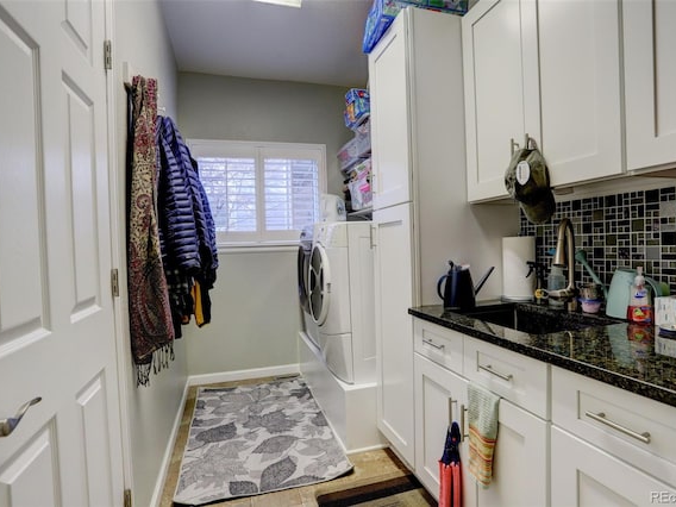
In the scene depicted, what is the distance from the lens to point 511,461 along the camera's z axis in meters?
1.19

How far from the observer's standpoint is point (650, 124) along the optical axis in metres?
1.04

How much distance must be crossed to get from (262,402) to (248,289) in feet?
3.35

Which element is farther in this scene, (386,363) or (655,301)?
(386,363)

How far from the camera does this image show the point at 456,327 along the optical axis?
56.3 inches

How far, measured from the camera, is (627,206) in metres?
1.43

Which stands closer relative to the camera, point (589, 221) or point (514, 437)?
point (514, 437)

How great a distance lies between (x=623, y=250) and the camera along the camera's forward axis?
145 centimetres

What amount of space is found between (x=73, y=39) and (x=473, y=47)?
5.04 feet

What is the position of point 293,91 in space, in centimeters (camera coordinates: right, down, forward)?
(-42, -152, 363)

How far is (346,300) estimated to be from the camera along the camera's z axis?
2.31m

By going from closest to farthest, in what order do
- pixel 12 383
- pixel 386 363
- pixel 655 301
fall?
pixel 12 383 → pixel 655 301 → pixel 386 363

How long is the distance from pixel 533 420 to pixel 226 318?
2.85 meters

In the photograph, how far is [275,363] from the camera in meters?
3.59

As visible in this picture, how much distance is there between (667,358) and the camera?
2.98ft

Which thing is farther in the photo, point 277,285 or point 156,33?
point 277,285

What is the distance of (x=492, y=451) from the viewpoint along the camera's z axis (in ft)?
4.09

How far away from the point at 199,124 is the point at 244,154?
0.45 metres

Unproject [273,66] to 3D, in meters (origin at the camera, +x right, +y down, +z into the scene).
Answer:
(-0.55, -1.59, 3.30)

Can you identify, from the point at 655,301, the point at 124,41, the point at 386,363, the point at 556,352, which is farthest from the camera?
the point at 386,363

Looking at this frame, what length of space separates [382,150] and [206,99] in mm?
2121

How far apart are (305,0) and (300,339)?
263 centimetres

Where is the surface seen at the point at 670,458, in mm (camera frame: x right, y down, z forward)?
(659, 407, 752)
